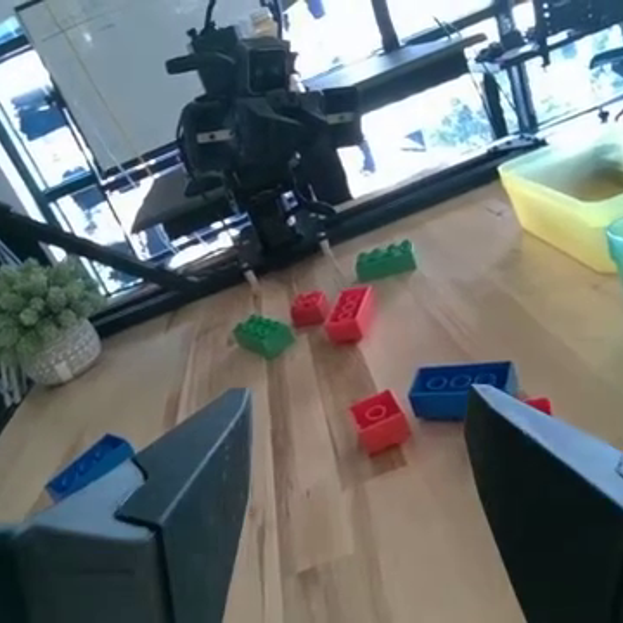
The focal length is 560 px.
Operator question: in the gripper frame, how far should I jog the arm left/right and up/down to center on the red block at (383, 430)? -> Aligning the claw with the red block at (383, 430) in the end effector's frame takes 3.5 centimetres to the right and 14.2 centimetres down.
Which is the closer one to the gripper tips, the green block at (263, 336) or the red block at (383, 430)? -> I'd say the red block.
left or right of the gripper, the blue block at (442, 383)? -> From what I can see, right.
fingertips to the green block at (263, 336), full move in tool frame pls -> It's 5.8 centimetres to the left, 15.7 centimetres down and 40.6 centimetres forward in the gripper's frame.
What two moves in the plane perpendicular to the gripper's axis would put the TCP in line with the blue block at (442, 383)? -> In the end effector's frame, pointing the fingers straight at the blue block at (442, 383) calls for a shift of 7.6 centimetres to the right and 12.2 centimetres down.
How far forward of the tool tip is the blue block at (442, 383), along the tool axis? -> About 24.3 centimetres, forward only.
